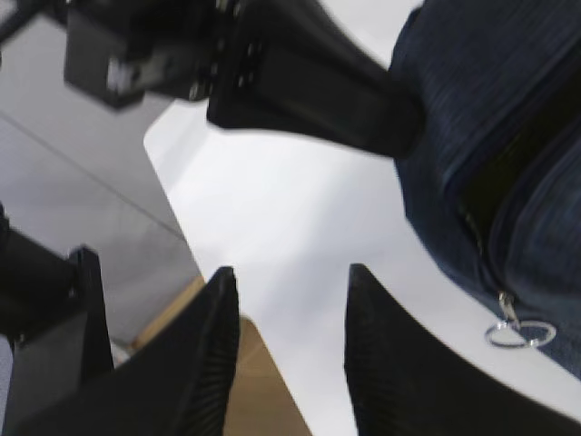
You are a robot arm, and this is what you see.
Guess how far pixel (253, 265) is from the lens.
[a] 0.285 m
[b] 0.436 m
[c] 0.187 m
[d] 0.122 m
b
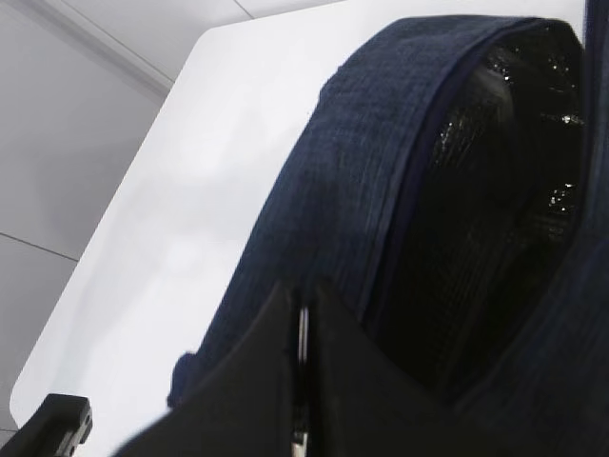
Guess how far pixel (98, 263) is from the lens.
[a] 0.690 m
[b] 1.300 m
a
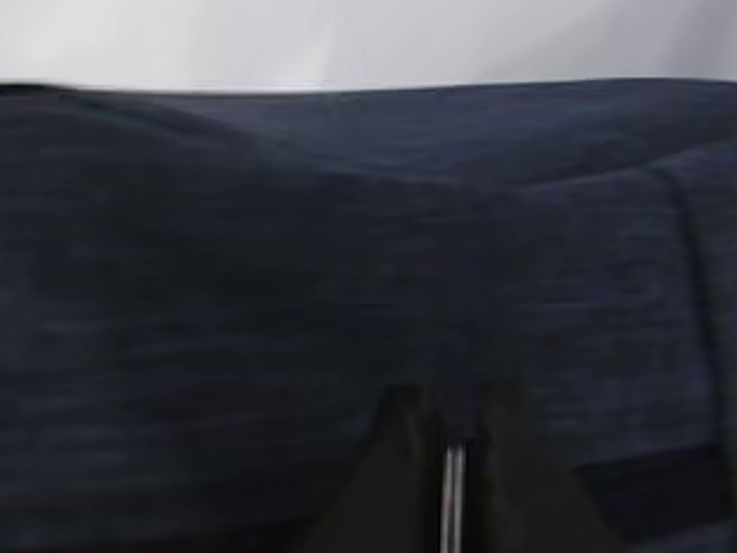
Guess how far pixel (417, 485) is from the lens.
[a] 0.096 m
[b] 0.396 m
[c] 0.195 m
a
